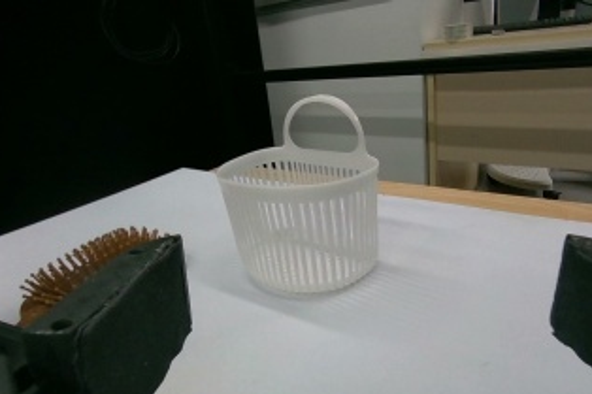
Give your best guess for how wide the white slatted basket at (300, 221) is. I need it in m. 0.120
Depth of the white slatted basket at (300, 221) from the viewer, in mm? 296
